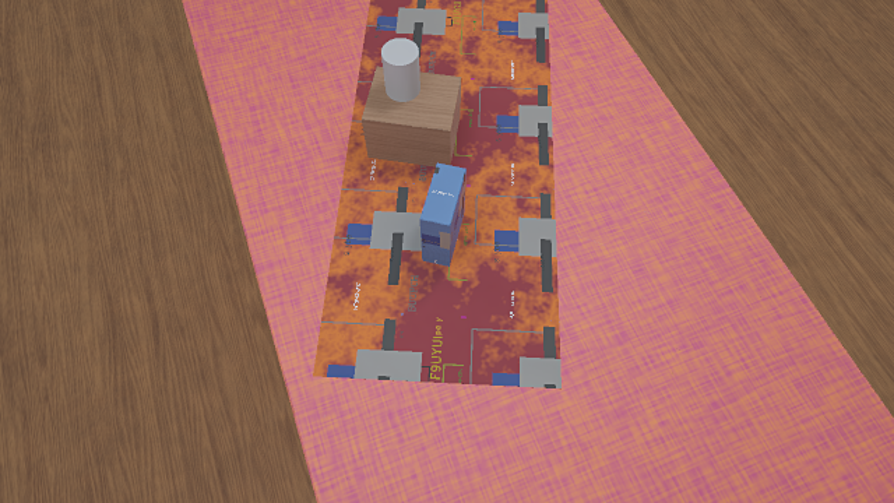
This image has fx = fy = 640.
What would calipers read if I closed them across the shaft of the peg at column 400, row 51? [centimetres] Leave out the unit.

3.8

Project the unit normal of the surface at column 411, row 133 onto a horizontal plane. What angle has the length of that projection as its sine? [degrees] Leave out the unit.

89

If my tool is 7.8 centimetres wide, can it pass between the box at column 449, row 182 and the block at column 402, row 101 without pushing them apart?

No

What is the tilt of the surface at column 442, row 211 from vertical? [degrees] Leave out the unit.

90

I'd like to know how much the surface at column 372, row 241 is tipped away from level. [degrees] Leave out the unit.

0

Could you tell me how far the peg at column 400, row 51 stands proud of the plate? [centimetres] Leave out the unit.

5.4

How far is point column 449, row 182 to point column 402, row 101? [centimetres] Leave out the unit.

12.7

